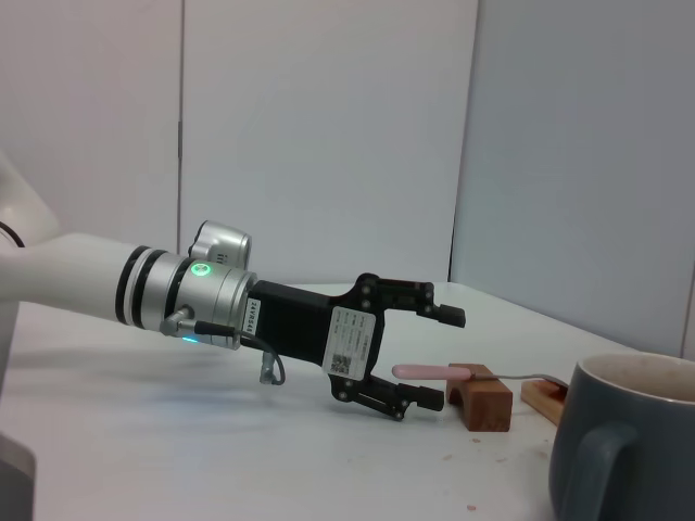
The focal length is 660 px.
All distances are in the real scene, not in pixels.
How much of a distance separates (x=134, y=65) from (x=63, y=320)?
31.6 cm

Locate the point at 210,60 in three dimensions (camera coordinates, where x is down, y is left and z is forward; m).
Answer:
(-0.247, 0.177, 0.811)

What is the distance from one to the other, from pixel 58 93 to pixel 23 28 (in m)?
0.076

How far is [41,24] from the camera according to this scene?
0.737m

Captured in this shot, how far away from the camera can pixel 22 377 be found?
49.9 cm

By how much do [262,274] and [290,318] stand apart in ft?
1.474

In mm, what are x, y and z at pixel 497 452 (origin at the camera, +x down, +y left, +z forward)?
(125, -94, 433)

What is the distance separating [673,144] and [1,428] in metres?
0.636

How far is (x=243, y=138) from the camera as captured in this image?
0.846 m

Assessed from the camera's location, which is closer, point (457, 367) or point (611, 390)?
point (611, 390)

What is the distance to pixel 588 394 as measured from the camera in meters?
0.319

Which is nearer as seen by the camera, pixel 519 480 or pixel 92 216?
pixel 519 480

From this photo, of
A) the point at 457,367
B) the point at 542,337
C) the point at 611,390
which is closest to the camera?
the point at 611,390

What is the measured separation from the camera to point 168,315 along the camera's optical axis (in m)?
0.447

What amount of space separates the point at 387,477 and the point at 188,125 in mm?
568

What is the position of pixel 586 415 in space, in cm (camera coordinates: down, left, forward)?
(7.4, -11.1, 31.8)

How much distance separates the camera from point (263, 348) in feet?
1.516

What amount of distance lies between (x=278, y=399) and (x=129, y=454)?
0.126 metres

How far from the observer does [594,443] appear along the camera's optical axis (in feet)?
0.959

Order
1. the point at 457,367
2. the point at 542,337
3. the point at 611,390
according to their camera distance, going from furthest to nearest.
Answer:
the point at 542,337 > the point at 457,367 > the point at 611,390

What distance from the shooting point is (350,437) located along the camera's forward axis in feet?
1.435

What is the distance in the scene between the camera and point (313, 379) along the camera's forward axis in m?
0.545
